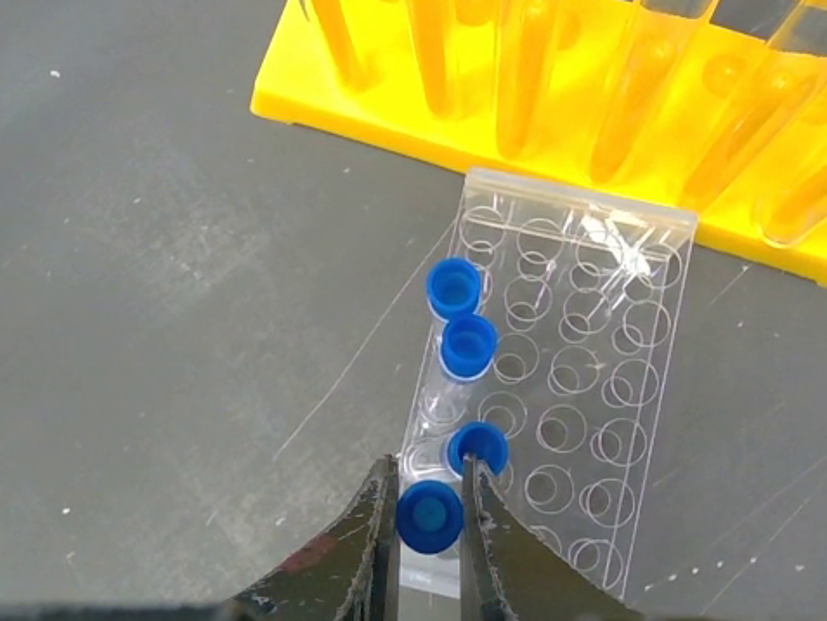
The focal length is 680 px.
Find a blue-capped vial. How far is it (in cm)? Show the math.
Pixel: (430, 510)
Opposite edges: (429, 481), (429, 554)
Size in pixels = 554 - 481 = 73 px
True size ≈ 1.4 cm
Distance from the camera = focal length × true size / size in pixels = 680 × 1.4 / 73 = 13.0 cm
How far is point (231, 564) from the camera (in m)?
0.239
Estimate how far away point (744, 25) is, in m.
0.258
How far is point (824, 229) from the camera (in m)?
0.233
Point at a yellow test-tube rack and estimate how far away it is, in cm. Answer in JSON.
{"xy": [455, 66], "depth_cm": 22.2}
